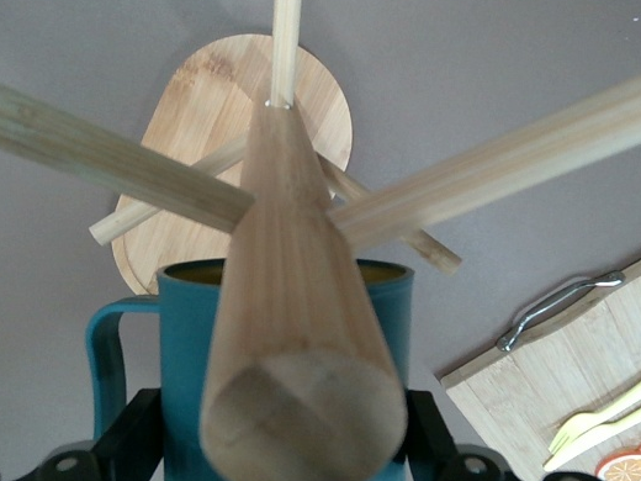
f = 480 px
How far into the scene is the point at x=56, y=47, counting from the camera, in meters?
approximately 0.293 m
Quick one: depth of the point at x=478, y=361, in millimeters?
approximately 424 mm
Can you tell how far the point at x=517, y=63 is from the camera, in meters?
approximately 0.328 m
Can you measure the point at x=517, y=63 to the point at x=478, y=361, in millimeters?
approximately 248 mm
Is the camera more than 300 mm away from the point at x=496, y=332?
yep
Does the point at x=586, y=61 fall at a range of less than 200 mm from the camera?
nope
